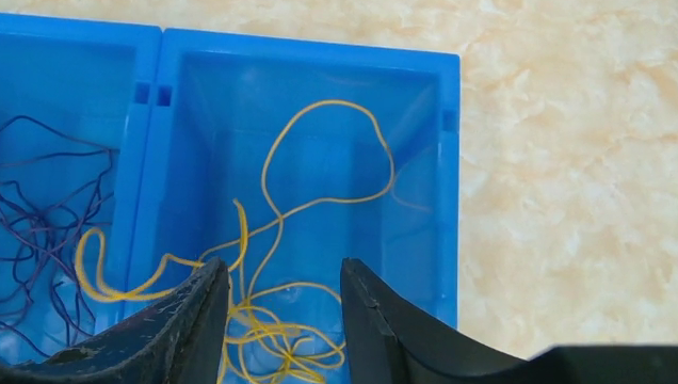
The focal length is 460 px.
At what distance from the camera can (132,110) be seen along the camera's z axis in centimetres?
21.4

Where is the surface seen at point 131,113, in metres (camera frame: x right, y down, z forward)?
(-0.100, -0.038, 0.214)

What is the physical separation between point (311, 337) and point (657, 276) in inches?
10.14

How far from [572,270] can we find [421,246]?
0.17m

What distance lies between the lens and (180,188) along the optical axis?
242 mm

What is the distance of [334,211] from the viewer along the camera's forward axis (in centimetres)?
33.0

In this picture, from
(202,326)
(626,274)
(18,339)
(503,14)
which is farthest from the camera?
(503,14)

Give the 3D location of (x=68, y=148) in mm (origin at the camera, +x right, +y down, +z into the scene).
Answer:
(-190, -30, 308)

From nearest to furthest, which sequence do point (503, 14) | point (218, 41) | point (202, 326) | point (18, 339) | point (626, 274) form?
point (202, 326) → point (218, 41) → point (18, 339) → point (626, 274) → point (503, 14)

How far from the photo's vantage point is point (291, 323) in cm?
30.7

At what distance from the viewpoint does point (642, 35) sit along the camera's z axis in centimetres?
39.8

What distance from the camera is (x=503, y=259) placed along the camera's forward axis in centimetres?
34.2

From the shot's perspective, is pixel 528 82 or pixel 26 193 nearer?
pixel 26 193

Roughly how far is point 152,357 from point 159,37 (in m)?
0.20

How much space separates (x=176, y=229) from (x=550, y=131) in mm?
287

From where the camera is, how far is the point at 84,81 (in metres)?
0.25

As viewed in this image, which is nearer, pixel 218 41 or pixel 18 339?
pixel 218 41

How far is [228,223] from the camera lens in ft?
1.04

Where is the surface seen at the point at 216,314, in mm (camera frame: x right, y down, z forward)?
(-33, 33, 121)

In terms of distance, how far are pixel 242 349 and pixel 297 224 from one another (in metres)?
0.09

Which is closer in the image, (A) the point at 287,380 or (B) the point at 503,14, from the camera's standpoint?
(A) the point at 287,380

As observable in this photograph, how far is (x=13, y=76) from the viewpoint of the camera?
0.25 meters

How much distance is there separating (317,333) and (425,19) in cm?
25.4
